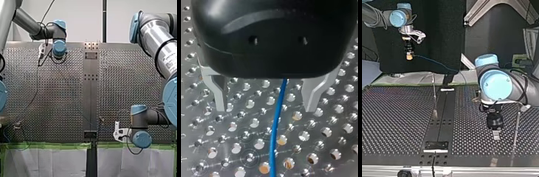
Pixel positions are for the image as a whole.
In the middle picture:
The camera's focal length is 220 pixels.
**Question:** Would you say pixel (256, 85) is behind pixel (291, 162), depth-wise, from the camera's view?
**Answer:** Yes

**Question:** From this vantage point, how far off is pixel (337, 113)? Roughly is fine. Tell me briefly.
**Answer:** Somewhere near 0.21 m.

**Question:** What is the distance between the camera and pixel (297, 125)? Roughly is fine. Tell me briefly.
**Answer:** Roughly 0.20 m.

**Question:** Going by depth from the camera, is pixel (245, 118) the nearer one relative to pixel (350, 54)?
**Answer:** Yes

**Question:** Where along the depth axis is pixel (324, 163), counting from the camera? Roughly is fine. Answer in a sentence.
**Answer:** Pixel (324, 163) sits about 0.19 m away.

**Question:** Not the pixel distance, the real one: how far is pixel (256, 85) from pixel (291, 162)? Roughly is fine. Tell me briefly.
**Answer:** Around 0.08 m.

